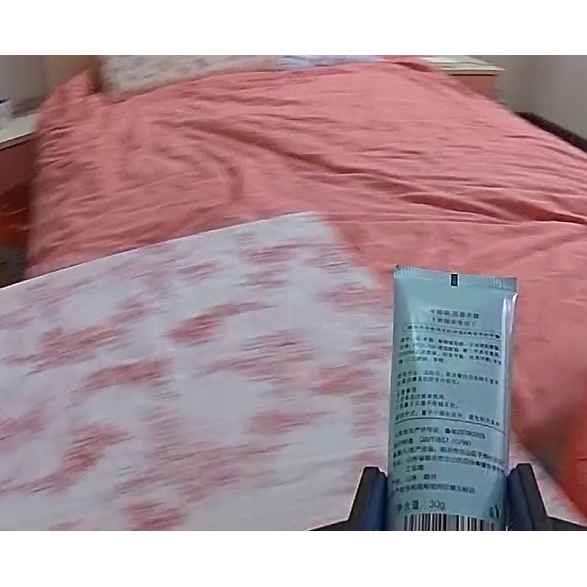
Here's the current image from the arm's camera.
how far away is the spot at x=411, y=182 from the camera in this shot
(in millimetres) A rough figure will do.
1164 mm.

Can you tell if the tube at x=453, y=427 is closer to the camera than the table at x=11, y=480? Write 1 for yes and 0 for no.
1

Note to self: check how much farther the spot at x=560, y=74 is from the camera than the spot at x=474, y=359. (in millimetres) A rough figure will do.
2541 mm.

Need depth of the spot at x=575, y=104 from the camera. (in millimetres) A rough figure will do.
2632 mm.

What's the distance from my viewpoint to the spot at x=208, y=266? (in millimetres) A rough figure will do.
423 mm.

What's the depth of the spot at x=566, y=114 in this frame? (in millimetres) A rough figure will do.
2711 mm.

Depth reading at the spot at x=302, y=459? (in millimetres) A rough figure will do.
272 mm.

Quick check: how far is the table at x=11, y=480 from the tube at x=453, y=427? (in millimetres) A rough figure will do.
260 mm.

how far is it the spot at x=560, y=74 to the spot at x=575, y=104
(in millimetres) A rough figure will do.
201 mm.

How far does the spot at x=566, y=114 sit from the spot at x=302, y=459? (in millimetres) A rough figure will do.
3074 mm.

